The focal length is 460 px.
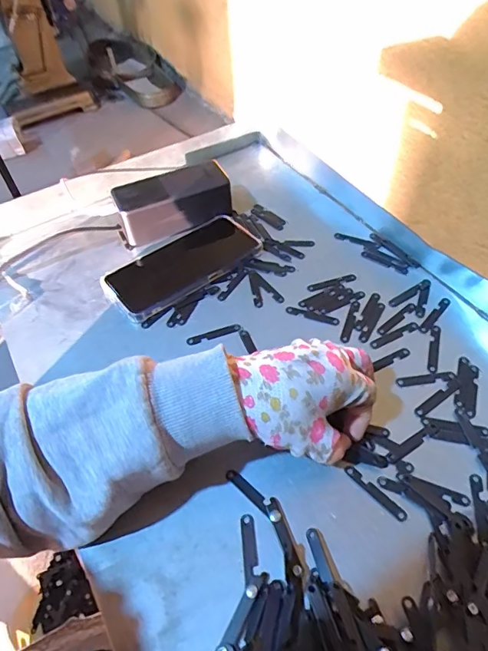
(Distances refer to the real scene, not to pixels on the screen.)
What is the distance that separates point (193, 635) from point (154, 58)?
8.504ft

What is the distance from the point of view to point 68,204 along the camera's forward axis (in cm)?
55.9

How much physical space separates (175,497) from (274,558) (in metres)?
0.09

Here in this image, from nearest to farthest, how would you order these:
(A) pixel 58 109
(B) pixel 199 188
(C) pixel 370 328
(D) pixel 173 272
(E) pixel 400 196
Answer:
(C) pixel 370 328
(B) pixel 199 188
(D) pixel 173 272
(E) pixel 400 196
(A) pixel 58 109

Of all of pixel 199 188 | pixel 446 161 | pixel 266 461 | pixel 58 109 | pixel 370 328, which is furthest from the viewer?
pixel 58 109

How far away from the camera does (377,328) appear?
42.7 centimetres

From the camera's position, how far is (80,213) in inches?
22.10

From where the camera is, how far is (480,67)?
1072mm

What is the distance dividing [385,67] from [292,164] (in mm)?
955

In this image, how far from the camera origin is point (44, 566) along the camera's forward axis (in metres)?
0.70

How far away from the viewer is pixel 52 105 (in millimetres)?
2122

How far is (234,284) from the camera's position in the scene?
1.574 ft

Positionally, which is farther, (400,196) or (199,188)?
(400,196)

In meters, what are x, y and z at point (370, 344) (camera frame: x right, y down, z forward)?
(0.115, 0.017, 0.417)

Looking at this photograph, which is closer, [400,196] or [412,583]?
[412,583]

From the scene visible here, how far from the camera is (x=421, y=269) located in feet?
1.56

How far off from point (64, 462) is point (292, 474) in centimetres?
16.4

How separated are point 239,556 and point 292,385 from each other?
12.3 cm

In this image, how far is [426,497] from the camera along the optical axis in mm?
334

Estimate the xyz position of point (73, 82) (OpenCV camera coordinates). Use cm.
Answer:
(-82.3, -117.0, 222.1)

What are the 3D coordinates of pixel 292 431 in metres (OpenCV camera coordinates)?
(0.032, 0.070, 0.305)

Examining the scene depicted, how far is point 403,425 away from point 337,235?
0.23 meters

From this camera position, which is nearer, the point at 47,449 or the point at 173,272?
the point at 47,449
